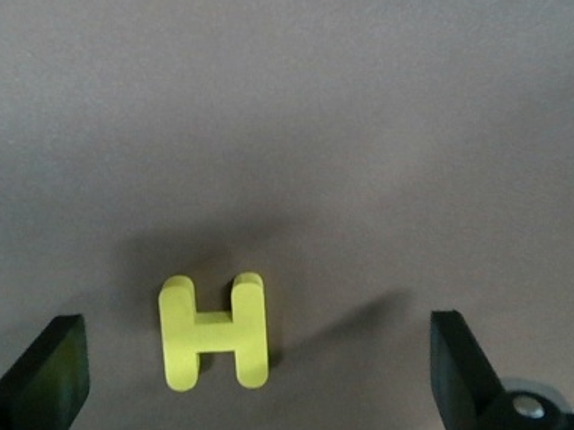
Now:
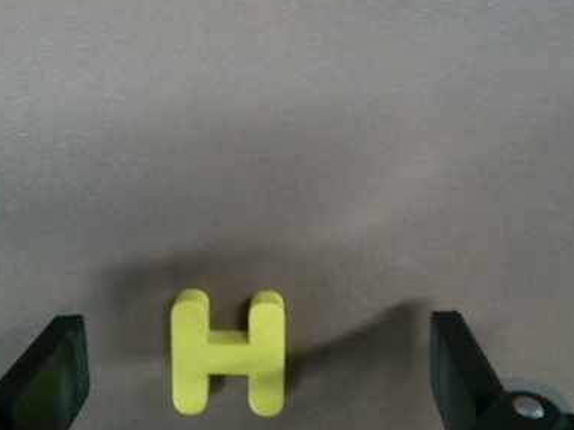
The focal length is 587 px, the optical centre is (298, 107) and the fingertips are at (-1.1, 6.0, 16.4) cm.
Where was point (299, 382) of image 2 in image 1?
[283, 355]
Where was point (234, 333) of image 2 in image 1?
[219, 314]
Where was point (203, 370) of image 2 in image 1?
[192, 349]
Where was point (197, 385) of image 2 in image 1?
[187, 364]
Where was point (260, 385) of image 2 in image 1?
[246, 360]
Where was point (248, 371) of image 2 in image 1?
[234, 348]
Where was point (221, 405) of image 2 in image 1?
[210, 380]
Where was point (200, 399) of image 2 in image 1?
[190, 376]
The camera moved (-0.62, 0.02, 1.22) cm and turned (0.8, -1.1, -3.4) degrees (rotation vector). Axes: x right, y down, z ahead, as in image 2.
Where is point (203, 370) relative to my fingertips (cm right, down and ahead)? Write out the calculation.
Match in image 1: (192, 349)
Lens distortion: small
With the camera's turn undone = (192, 349) rotated by (-0.8, 1.1, 3.4) degrees = (189, 351)
Parallax in y = 351 - 370 = -19 px
Pixels from centre = 351 - 107 = 244 px
Depth = (focal length * move down - pixels from centre * move ahead) / parallax = (587 * 0.02 - 244 * 1.22) / (-19) = (11.74 - 297.68) / (-19) = -285.94 / (-19) = 15.0 cm
Right of the camera = (x - centre x) * depth / focal length = (203 - 298) * 15.0 / 587 = -2.4 cm
Down from the camera = (y - centre y) * depth / focal length = (370 - 107) * 15.0 / 587 = 6.7 cm
Offset = (right, down, depth) - fingertips = (-2.4, 6.7, 15.0) - (-1.1, 6.0, 16.4) = (-1.3, 0.7, -1.4) cm
Would the fingertips close on that exact spot? yes
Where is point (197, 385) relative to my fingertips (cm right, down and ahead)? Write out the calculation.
Match in image 1: (187, 364)
Lens distortion: small
With the camera's turn undone = (187, 364) rotated by (-0.8, 1.1, 3.4) degrees = (183, 366)
Parallax in y = 366 - 385 = -19 px
Pixels from centre = 366 - 107 = 259 px
Depth = (focal length * move down - pixels from centre * move ahead) / parallax = (587 * 0.02 - 259 * 1.22) / (-19) = (11.74 - 315.98) / (-19) = -304.24 / (-19) = 16.0 cm
Right of the camera = (x - centre x) * depth / focal length = (197 - 298) * 16.0 / 587 = -2.8 cm
Down from the camera = (y - centre y) * depth / focal length = (385 - 107) * 16.0 / 587 = 7.6 cm
Offset = (right, down, depth) - fingertips = (-2.8, 7.6, 16.0) - (-1.1, 6.0, 16.4) = (-1.7, 1.6, -0.4) cm
Would the fingertips close on that exact spot? maybe
